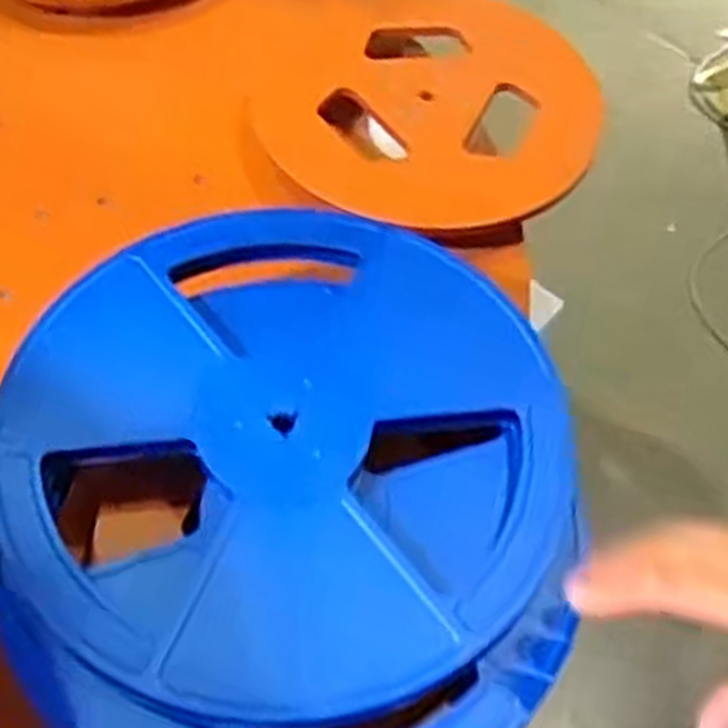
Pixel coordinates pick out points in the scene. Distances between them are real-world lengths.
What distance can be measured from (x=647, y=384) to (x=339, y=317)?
2.841 ft

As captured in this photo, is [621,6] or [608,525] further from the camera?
[621,6]

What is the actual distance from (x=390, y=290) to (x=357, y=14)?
1.132 feet

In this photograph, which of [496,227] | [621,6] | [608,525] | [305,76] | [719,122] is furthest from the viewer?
[621,6]

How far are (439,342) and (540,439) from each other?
91 millimetres

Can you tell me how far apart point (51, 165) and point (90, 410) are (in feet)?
1.030

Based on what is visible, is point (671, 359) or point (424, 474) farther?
point (671, 359)

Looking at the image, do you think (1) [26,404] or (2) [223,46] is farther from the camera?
(2) [223,46]

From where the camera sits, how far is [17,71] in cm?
87.1

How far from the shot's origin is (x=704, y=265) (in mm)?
1498

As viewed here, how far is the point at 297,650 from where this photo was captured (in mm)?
518

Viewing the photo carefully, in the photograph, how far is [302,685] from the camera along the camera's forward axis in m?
0.507

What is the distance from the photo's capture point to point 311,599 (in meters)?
0.534

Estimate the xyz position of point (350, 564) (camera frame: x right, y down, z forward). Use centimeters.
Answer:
(-0.7, 10.6, 54.2)

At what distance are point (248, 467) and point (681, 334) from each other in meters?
1.002

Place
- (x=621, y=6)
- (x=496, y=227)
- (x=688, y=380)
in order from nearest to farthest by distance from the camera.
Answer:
(x=496, y=227), (x=688, y=380), (x=621, y=6)

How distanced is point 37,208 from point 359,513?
0.398 meters

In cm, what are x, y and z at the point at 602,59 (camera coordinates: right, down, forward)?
(40.5, -51.8, 175.9)

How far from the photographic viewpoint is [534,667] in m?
0.530

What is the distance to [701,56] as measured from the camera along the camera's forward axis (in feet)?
5.597

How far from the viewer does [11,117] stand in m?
0.848

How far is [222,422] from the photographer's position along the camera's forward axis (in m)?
0.583

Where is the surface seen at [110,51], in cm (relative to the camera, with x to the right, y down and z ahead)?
(-22.0, -27.1, 88.7)
